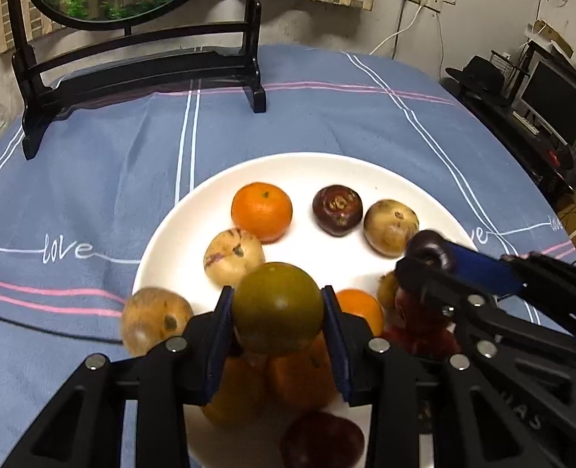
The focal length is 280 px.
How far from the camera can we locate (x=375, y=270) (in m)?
0.21

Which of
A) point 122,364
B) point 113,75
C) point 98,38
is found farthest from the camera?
point 98,38

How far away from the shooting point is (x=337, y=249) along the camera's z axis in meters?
0.21

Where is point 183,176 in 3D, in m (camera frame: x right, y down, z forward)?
(-0.099, -0.055, 0.247)

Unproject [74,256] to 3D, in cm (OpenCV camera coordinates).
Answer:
(-16.5, 1.9, 16.8)

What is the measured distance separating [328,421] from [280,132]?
0.29 m

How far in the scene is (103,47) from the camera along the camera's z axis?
24.1 cm

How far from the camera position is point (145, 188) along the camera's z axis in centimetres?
22.9

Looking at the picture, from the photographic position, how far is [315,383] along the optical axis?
0.12 metres

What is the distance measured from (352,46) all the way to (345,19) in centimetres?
12.3

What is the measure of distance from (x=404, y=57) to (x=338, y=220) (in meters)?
1.15

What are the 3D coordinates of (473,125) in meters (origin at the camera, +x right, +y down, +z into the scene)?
(0.335, -0.188, 0.387)

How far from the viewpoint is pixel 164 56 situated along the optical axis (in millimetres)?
297

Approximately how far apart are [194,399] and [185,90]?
0.41m

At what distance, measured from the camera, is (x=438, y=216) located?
0.21 meters

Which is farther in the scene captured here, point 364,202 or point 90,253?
point 364,202

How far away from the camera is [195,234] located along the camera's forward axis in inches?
7.34

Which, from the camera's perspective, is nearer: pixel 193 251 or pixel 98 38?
pixel 193 251

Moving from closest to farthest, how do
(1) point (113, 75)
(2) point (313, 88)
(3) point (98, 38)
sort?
(1) point (113, 75) < (2) point (313, 88) < (3) point (98, 38)

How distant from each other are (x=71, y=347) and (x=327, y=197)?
22.3 cm

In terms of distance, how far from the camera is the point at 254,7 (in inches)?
10.46

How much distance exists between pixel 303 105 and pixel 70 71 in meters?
1.01
